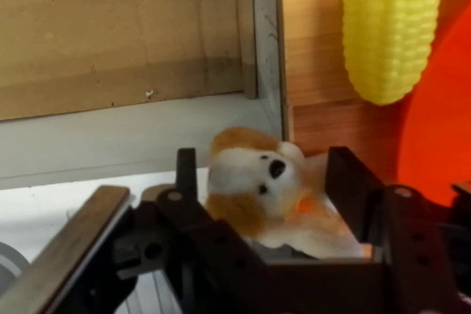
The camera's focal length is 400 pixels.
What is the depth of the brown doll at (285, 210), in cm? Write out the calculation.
Actual span ≈ 4.4 cm
Endpoints: (277, 247), (299, 148)
Span in the image = √((299 - 277)² + (247 - 148)²) = 101 px
Depth = focal length × actual span / span in the image = 400 × 4.4 / 101 = 17.4 cm
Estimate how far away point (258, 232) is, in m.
0.166
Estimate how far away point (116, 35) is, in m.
0.266
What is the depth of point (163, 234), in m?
0.115
